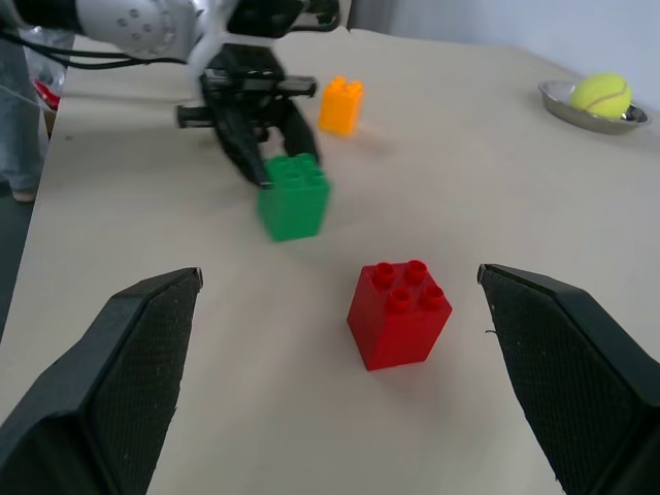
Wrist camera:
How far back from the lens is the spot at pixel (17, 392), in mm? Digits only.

156

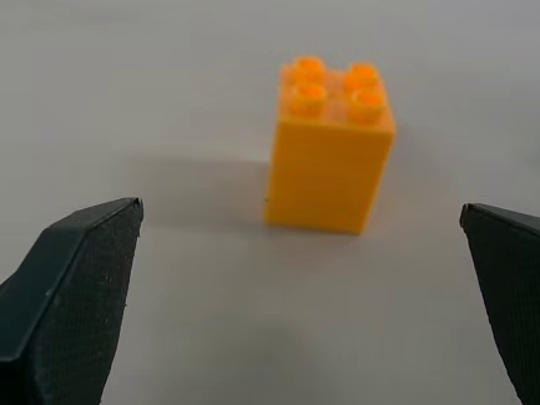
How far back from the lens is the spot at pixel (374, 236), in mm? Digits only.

163

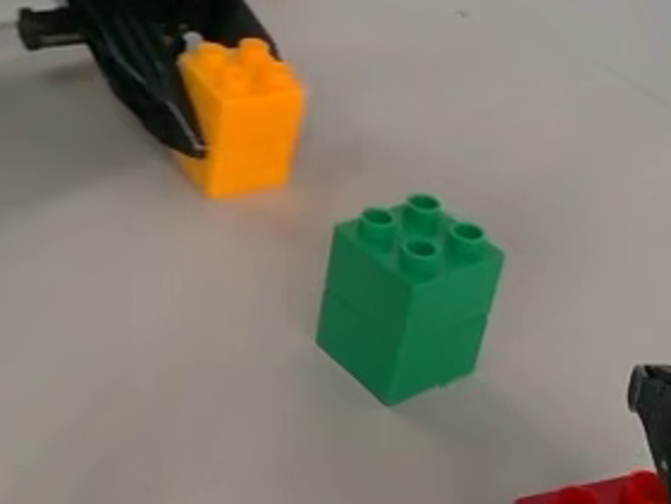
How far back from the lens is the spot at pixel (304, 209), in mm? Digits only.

325

